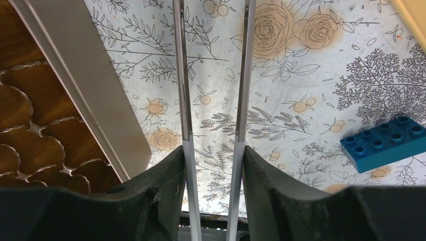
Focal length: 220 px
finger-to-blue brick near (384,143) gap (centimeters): 16
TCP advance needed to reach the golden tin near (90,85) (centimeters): 4
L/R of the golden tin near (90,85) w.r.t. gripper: left
